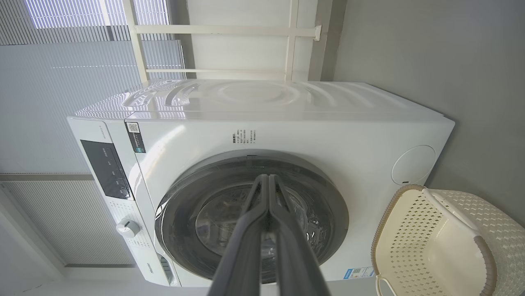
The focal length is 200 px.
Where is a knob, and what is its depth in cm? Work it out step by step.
Pixel: (128, 228)
Edge pixels: (120, 221), (135, 235)
Size in pixels = √((135 − 120)² + (235 − 221)²) = 21 px
Actual size ≈ 5.0 cm
Distance = focal length × actual size ÷ size in pixels = 200 × 5.0 ÷ 21 = 47.6 cm
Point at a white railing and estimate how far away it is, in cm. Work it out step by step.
Pixel: (290, 31)
Edge pixels: (131, 41), (295, 41)
Size in pixels = 295 − 131 = 164 px
Actual size ≈ 75.8 cm
Distance = focal length × actual size ÷ size in pixels = 200 × 75.8 ÷ 164 = 92.4 cm
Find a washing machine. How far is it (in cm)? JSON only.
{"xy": [181, 139], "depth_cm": 38.0}
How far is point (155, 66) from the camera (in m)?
1.03
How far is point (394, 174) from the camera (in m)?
0.45
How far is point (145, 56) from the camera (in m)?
1.00
